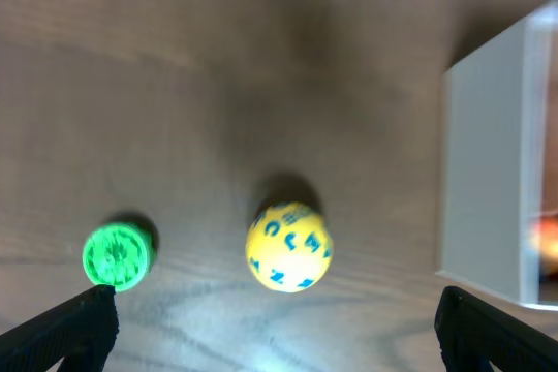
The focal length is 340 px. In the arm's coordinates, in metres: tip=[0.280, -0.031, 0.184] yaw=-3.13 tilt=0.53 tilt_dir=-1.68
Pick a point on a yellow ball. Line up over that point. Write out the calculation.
Yellow ball: pixel (288, 241)
Where the gripper would land: (255, 248)
Error right in the image ≈ 0.022 m
Error up in the image ≈ 0.006 m
Image right, in the arm's axes = (cos(yaw), sin(yaw)) = (cos(-3.13), sin(-3.13)) = (-1.000, -0.012)
Image up, in the arm's axes = (-sin(yaw), cos(yaw)) = (0.012, -1.000)
Move = error right × image right + error up × image up = 0.022 × (-1.000, -0.012) + 0.006 × (0.012, -1.000) = (-0.022, -0.006) m
New position = tip + move = (0.280, -0.031) + (-0.022, -0.006) = (0.258, -0.037) m
Length of the move = √((-0.022)² + (-0.006)²) = 0.023 m
Lined up to begin with (within 0.02 m)? 0.023 ≥ 0.02, so no
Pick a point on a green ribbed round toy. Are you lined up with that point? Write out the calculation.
Green ribbed round toy: pixel (119, 254)
Where the gripper would land: (255, 248)
Error right in the image ≈ -0.105 m
Error up in the image ≈ -0.009 m
Image right, in the arm's axes = (cos(yaw), sin(yaw)) = (cos(-3.13), sin(-3.13)) = (-1.000, -0.012)
Image up, in the arm's axes = (-sin(yaw), cos(yaw)) = (0.012, -1.000)
Move = error right × image right + error up × image up = -0.105 × (-1.000, -0.012) + (-0.009) × (0.012, -1.000) = (0.105, 0.010) m
New position = tip + move = (0.280, -0.031) + (0.105, 0.010) = (0.385, -0.021) m
Length of the move = √(0.105² + 0.010²) = 0.105 m
Lined up (within 0.02 m)? 0.105 ≥ 0.02, so no
